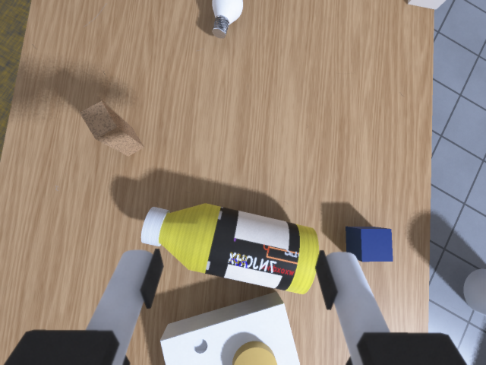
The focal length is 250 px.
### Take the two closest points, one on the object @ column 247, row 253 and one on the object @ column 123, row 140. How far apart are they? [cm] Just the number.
5.7

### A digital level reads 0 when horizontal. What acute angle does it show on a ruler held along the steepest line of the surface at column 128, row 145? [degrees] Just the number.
90

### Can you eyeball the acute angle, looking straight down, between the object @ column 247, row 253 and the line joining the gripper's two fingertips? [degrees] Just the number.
12

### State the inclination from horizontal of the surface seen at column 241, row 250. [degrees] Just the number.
0

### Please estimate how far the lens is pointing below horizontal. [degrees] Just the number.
83

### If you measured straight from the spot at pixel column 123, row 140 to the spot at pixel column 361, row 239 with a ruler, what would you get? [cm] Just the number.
21.6

